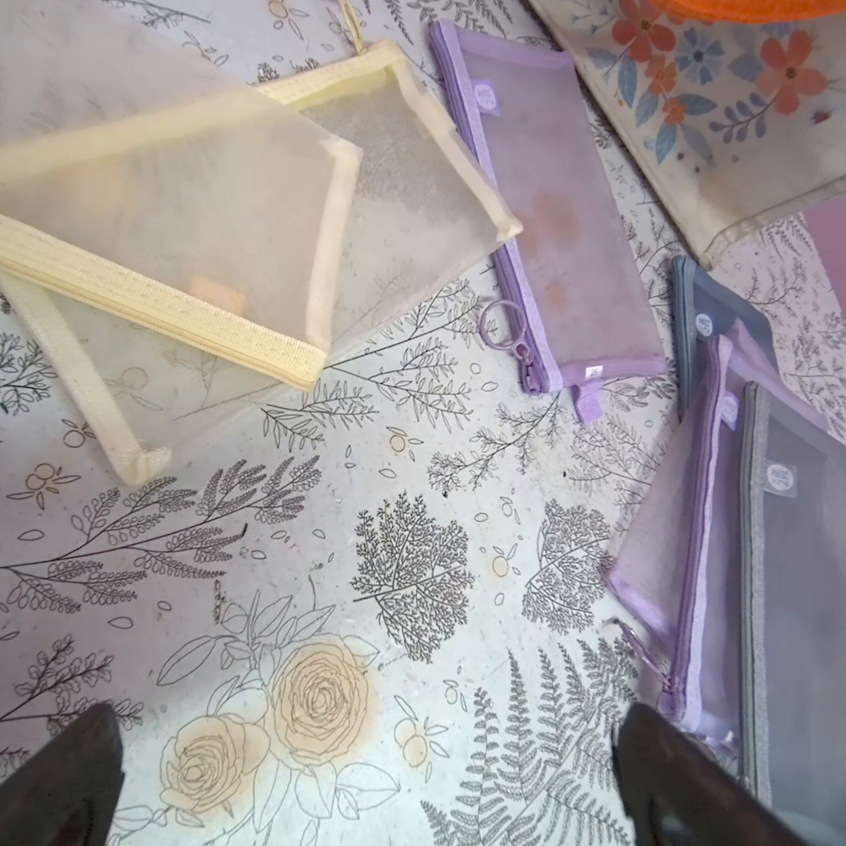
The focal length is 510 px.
**Determine the vertical component, in the gripper camera image, of the bag seen at (154, 393)'s offset from the gripper's pointing line. Roughly is fine.**
2cm up

**Give the horizontal offset in the image from the fingertips to the purple pouch seen at (584, 327). Roughly is fine.**
12cm right

**Is the bag seen at (154, 393) rightward of where the gripper currently is?**
no

**What is the forward (approach-axis) distance from the jaw tips to the purple pouch seen at (584, 327)? Roughly is fine.**
~22cm

**How far is it, along the gripper's heading, from the fingertips to the bag seen at (154, 393)? Roughly is fine.**
~11cm

